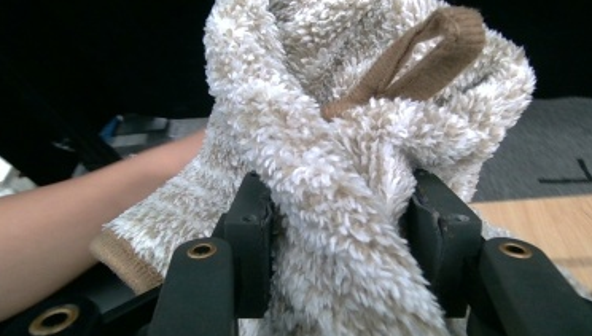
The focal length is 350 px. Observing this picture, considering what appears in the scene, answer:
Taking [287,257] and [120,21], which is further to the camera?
[120,21]

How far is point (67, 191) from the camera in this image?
26.6 centimetres

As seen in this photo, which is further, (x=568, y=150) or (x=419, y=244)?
(x=568, y=150)

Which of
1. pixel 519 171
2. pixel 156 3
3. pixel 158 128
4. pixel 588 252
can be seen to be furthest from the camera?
pixel 158 128

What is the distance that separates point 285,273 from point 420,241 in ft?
0.106

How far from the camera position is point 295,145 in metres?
0.081

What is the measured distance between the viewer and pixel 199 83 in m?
1.195

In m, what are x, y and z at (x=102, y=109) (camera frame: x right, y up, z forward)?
(-0.705, 0.215, 1.292)

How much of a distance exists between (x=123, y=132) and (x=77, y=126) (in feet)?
1.149

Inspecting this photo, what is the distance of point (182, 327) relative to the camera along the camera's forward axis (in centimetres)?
5.2

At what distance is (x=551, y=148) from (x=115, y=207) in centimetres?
133.6

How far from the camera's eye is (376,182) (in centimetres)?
8.4

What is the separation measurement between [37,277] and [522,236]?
17.36 inches

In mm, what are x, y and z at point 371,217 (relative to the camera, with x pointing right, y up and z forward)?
(16, -10, 71)

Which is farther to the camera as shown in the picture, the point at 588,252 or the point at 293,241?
the point at 588,252

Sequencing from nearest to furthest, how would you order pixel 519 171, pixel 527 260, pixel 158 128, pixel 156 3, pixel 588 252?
pixel 527 260 < pixel 588 252 < pixel 156 3 < pixel 519 171 < pixel 158 128

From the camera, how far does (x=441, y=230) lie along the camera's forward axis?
0.071 meters

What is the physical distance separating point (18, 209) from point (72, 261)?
54mm

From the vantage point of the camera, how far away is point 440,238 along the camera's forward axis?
2.80 inches

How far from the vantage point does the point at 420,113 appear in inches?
3.37

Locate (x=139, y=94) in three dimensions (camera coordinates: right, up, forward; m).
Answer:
(-0.564, 0.264, 1.272)

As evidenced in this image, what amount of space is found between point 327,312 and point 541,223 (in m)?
0.384

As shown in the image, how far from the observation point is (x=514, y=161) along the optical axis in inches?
44.40
